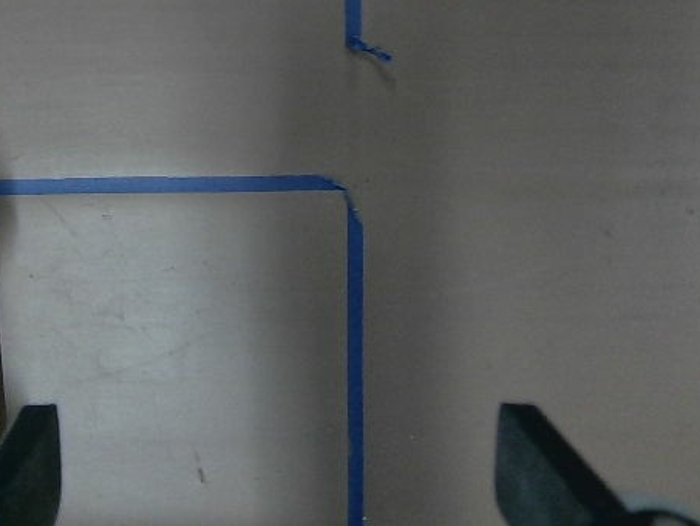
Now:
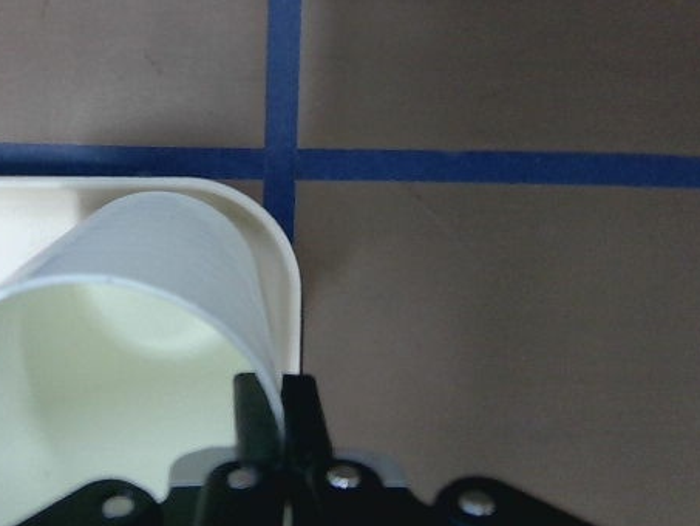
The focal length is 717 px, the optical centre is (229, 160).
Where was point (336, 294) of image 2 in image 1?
[8, 252]
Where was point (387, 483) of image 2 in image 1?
on the gripper
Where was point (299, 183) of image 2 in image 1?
out of view
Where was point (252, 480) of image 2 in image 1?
on the gripper
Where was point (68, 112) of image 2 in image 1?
out of view
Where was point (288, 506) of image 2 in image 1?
on the gripper
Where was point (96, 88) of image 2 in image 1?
out of view
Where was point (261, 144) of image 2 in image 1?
out of view
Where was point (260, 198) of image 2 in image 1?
out of view
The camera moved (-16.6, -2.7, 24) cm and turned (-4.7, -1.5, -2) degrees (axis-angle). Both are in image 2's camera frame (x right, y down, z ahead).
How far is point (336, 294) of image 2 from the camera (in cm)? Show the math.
Same point in image 1: (8, 252)
Lens distortion: small
With the camera's turn undone = (8, 252) rotated by (4.7, 1.5, 2) degrees = (28, 185)
Parallax in x = 28 - 336 = -308 px
Pixels from centre = 28 - 229 = -201 px
Depth = (focal length * move right - pixels from centre * move ahead) / parallax = (717 * (-16.6) - (-201) * 24) / (-308) = (-11902.2 - (-4824)) / (-308) = -7078.2 / (-308) = 23.0 cm
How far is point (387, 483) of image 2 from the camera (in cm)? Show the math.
Same point in image 1: it moves with the camera, so can't triangulate
Depth ~ 11.4 cm
